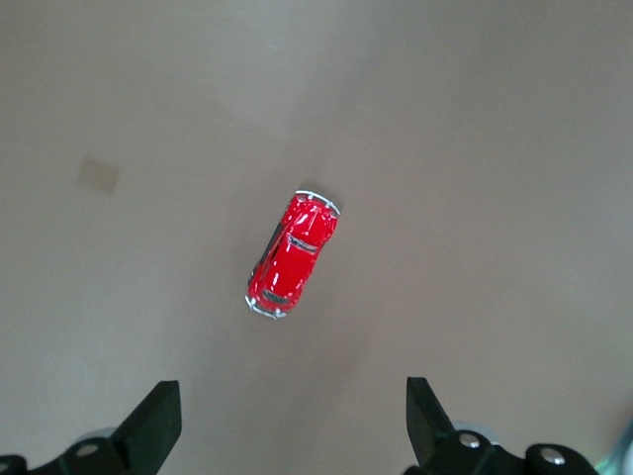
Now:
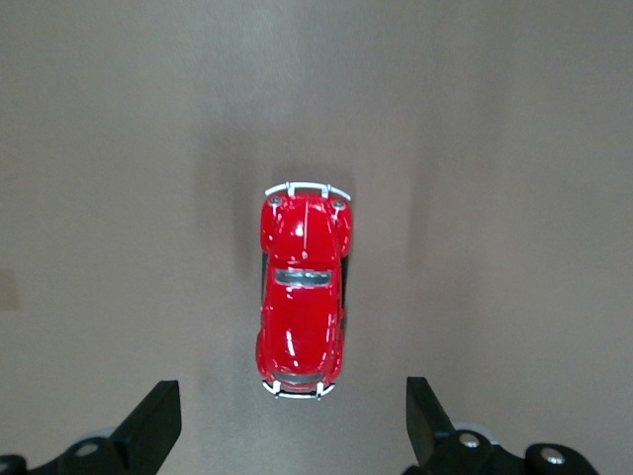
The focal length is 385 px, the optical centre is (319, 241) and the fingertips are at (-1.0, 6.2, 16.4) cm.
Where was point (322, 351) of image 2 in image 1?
[290, 291]
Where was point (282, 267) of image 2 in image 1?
[292, 235]
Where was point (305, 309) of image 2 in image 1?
[294, 262]
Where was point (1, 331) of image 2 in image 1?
[94, 200]
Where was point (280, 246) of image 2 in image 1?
[294, 224]
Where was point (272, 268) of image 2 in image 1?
[286, 233]
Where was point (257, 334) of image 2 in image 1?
[255, 265]
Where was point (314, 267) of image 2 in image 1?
[309, 242]
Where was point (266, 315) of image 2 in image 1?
[271, 257]
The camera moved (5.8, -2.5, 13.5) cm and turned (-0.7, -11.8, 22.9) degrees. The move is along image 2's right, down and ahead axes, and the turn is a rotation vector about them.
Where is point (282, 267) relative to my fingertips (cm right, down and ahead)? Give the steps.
In image 1: (292, 235)
Lens distortion: small
Corrected for the turn = (292, 235) rotated by (0.7, 11.8, -22.9) degrees = (368, 226)
Shift in x = 368 − 282 = 86 px
Pixels from centre = 368 − 319 = 49 px
Depth = (focal length × move right − pixels from centre × move ahead) ÷ shift = (385 × 5.8 − 49 × 13.5) ÷ 86 = (2233 − 661.5) ÷ 86 = 1571.5 ÷ 86 = 18.3 cm
Right of the camera = (x − centre x) × depth ÷ focal length = (282 − 319) × 18.3 ÷ 385 = -1.8 cm
Down from the camera = (y − centre y) × depth ÷ focal length = (267 − 241) × 18.3 ÷ 385 = 1.2 cm
Offset = (right, down, depth) − fingertips = (-1.8, 1.2, 18.3) − (-1.0, 6.2, 16.4) = (-0.8, -5.0, 1.9) cm
Between the fingers? no
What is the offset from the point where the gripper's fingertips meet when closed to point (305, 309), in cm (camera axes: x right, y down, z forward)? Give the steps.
In image 1: (294, 262)
Lens distortion: small
Corrected for the turn = (294, 262) rotated by (0.7, 11.8, -22.9) degrees = (381, 250)
Shift in x = 381 − 305 = 76 px
Pixels from centre = 381 − 319 = 62 px
Depth = (focal length × move right − pixels from centre × move ahead) ÷ shift = (385 × 5.8 − 62 × 13.5) ÷ 76 = (2233 − 837) ÷ 76 = 1396 ÷ 76 = 18.4 cm
Right of the camera = (x − centre x) × depth ÷ focal length = (305 − 319) × 18.4 ÷ 385 = -0.7 cm
Down from the camera = (y − centre y) × depth ÷ focal length = (309 − 241) × 18.4 ÷ 385 = 3.2 cm
Offset = (right, down, depth) − fingertips = (-0.7, 3.2, 18.4) − (-1.0, 6.2, 16.4) = (0.3, -3.0, 2.0) cm
Between the fingers? no
